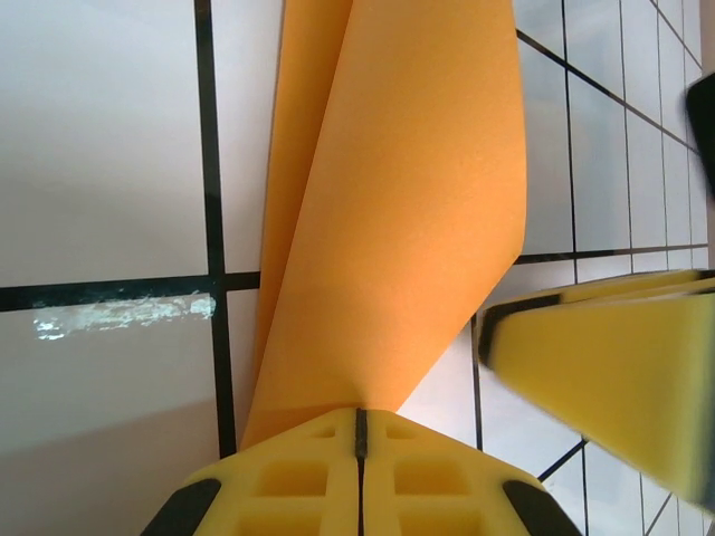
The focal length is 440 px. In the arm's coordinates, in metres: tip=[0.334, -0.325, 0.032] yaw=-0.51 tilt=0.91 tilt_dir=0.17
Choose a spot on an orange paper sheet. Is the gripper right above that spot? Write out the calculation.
Orange paper sheet: pixel (410, 226)
Going straight down, the gripper lands at: (297, 412)
Offset right in the picture ~ -0.003 m
Offset up in the picture ~ 0.042 m
Picture right, in the arm's axes = (cos(yaw), sin(yaw)) = (cos(-0.51), sin(-0.51)) = (0.873, -0.488)
Picture up, in the arm's axes = (-sin(yaw), cos(yaw)) = (0.488, 0.873)
Move = offset right * picture right + offset up * picture up = -0.003 * (0.873, -0.488) + 0.042 * (0.488, 0.873) = (0.018, 0.038) m
New position = tip + move = (0.334, -0.325) + (0.018, 0.038) = (0.352, -0.287) m
Distance to move = sqrt(0.018**2 + 0.038**2) = 0.042 m
Lined up (within 0.02 m)? 0.042 >= 0.02, so no
